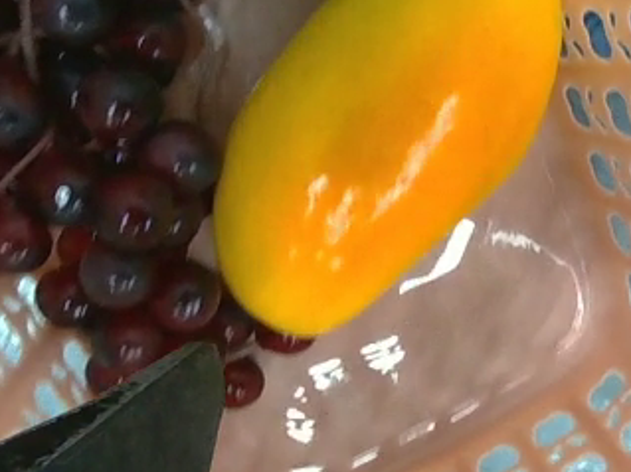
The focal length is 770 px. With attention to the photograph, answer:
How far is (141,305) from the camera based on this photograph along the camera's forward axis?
20.5 centimetres

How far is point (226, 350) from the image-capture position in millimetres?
229

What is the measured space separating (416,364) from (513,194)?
0.219 ft

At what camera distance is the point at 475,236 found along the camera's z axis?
0.250 m

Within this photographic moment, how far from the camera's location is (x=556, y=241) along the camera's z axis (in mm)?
253

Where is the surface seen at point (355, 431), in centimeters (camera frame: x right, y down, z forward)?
(1.4, 6.8, 26.7)

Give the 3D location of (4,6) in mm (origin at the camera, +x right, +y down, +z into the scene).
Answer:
(-70, -53, 192)

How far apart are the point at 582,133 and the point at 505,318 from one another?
2.81 inches

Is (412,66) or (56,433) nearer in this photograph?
(56,433)

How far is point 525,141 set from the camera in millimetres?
195

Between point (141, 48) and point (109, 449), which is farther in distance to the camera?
point (141, 48)

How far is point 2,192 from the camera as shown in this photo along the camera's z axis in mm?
192

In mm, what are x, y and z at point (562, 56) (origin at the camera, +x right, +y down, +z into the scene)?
(70, -51, 211)

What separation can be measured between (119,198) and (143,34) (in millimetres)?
40

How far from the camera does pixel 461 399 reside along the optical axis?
10.53 inches

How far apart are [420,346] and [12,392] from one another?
12.5 centimetres

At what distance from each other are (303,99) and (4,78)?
0.065 metres

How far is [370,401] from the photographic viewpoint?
0.866ft

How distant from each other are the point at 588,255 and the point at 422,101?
109 millimetres

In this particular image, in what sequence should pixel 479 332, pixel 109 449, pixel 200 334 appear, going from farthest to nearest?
pixel 479 332
pixel 200 334
pixel 109 449

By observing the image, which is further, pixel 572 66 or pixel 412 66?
pixel 572 66

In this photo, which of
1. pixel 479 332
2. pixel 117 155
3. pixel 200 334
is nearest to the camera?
pixel 117 155

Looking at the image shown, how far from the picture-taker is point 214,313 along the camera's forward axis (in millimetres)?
213
